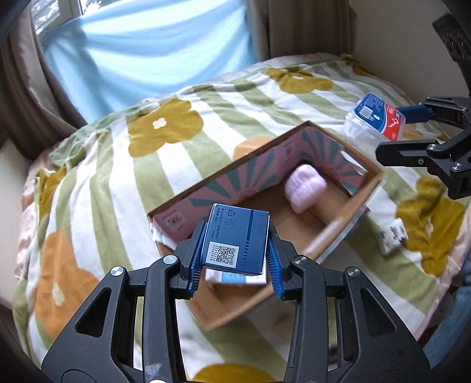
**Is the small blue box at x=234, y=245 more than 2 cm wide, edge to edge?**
Yes

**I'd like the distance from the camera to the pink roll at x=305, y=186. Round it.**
26 cm

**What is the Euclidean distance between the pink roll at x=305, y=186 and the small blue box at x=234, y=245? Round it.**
20 cm

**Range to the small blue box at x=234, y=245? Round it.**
9 cm

